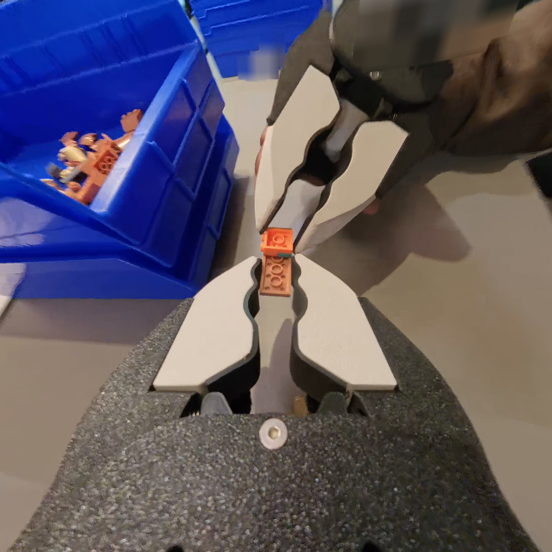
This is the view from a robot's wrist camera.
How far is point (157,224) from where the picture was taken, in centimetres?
14.7 centimetres or so.
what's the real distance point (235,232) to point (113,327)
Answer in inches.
About 6.4 inches apart.
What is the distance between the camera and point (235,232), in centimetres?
Maybe 26.4 centimetres.
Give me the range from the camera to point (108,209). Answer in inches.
I'd estimate 4.7 inches.
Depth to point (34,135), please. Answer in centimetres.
Point (34,135) sits about 29.3 centimetres away.
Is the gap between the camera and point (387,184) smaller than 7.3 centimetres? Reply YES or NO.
NO
